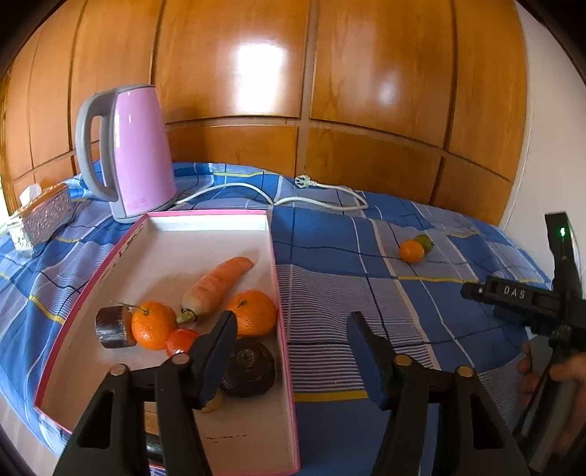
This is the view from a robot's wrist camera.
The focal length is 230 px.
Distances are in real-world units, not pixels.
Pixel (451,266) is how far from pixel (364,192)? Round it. 0.29m.
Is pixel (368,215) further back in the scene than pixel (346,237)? Yes.
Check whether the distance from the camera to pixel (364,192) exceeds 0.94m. No.
